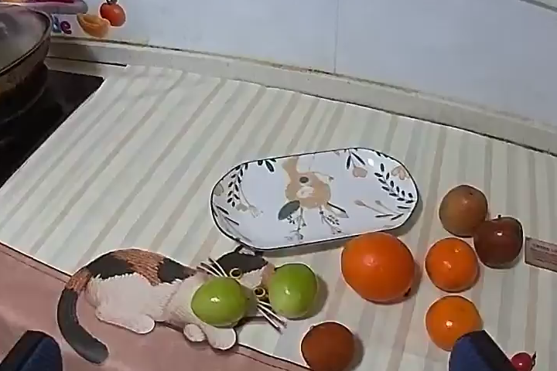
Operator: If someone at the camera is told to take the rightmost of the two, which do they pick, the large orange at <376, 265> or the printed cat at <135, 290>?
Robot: the large orange
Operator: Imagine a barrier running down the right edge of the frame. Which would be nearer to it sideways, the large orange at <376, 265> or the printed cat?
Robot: the large orange
